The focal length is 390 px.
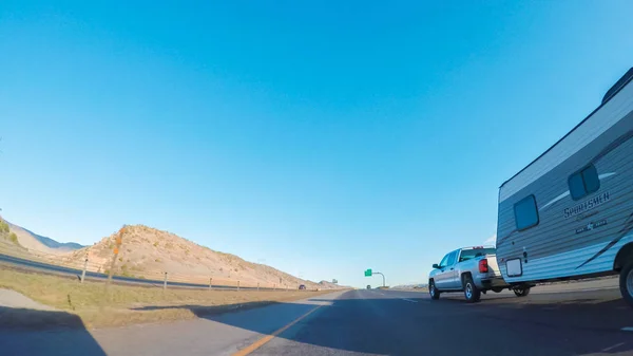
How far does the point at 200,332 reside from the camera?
853cm

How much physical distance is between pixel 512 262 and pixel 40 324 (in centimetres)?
1264

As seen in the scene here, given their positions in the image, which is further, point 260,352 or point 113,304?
point 113,304

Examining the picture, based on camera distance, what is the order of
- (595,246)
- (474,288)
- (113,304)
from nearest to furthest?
(595,246), (113,304), (474,288)

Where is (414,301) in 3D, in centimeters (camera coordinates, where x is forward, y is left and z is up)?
(1930, -484, -612)

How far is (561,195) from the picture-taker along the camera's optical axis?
33.6 ft

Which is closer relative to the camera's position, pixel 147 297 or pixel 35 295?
pixel 35 295

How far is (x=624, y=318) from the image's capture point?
737 cm

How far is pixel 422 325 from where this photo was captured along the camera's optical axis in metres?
9.30

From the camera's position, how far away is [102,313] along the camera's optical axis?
27.8ft

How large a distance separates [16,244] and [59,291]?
34.5m

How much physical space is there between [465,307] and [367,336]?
6601 millimetres

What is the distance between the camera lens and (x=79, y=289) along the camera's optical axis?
44.2ft

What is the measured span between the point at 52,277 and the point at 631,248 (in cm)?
2025

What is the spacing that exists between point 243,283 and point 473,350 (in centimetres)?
6921

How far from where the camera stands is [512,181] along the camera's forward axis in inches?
526

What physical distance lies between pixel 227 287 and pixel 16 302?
37033 mm

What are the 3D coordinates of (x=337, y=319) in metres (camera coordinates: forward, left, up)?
(12.11, -0.64, -4.40)

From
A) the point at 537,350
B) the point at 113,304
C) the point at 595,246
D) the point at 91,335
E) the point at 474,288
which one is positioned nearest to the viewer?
the point at 537,350

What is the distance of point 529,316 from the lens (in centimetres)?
928

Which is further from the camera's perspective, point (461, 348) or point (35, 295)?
point (35, 295)

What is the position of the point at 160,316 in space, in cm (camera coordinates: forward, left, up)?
(1030, 412, -366)

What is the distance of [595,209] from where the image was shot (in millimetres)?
8820
